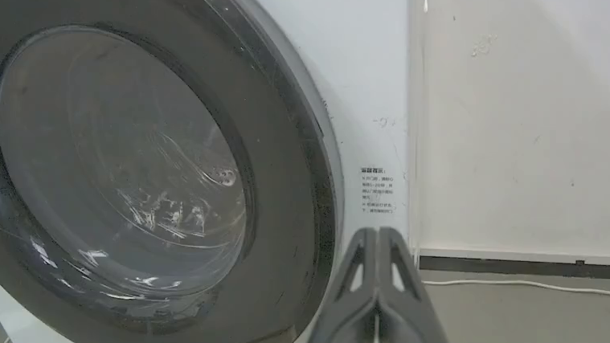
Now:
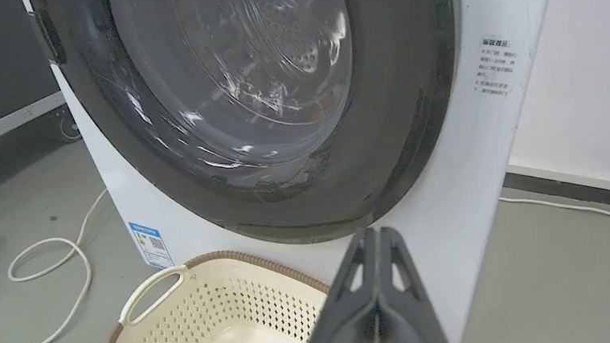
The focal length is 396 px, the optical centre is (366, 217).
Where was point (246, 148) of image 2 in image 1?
[149, 280]
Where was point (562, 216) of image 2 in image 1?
[492, 293]
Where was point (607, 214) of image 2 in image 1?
[532, 285]
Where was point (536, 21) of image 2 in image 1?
[404, 149]
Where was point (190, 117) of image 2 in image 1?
[91, 255]
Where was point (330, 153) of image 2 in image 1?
[236, 282]
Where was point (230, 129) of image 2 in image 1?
[134, 263]
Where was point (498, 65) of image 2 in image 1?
[379, 188]
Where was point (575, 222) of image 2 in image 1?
[505, 297]
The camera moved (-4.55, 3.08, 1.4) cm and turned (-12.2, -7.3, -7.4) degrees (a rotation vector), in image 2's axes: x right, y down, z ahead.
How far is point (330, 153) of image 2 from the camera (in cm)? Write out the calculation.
Same point in image 1: (236, 282)
Lens distortion: small
Corrected for the turn = (236, 282) rotated by (12.2, 7.3, 7.4) degrees = (289, 183)
Shift in x = 289 - 330 = -41 px
Pixels from centre = 289 - 366 = -77 px
Depth = (focal length * move right - pixels from centre * move ahead) / shift = (396 * (-4.55) - (-77) * 1.4) / (-41) = (-1801.8 - (-107.8)) / (-41) = -1694 / (-41) = 41.3 cm
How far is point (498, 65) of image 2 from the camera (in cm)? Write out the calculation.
Same point in image 1: (379, 188)
Lens distortion: small
Corrected for the turn = (379, 188) rotated by (12.2, 7.3, 7.4) degrees = (441, 105)
Shift in x = 441 - 498 = -57 px
Pixels from centre = 441 - 366 = 75 px
Depth = (focal length * move right - pixels from centre * move ahead) / shift = (396 * (-4.55) - 75 * 1.4) / (-57) = (-1801.8 - 105) / (-57) = -1906.8 / (-57) = 33.5 cm
